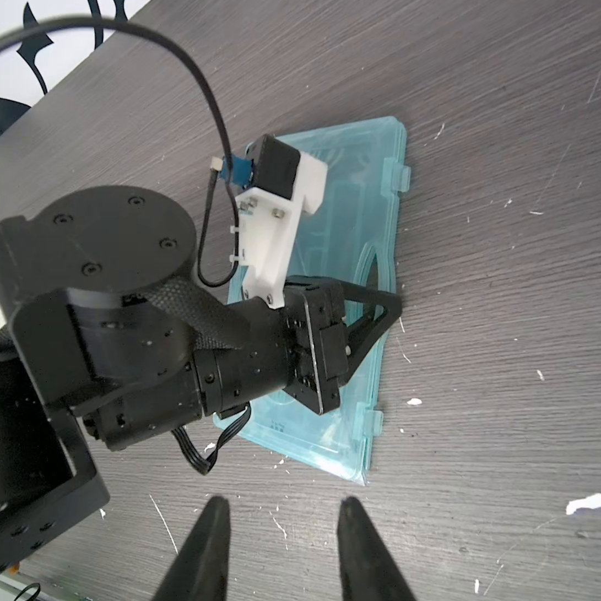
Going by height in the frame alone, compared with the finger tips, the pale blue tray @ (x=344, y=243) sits higher.
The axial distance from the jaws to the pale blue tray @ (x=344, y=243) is 9.6 inches.
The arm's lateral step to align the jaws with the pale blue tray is 1.6 inches right.
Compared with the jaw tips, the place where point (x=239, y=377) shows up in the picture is higher.
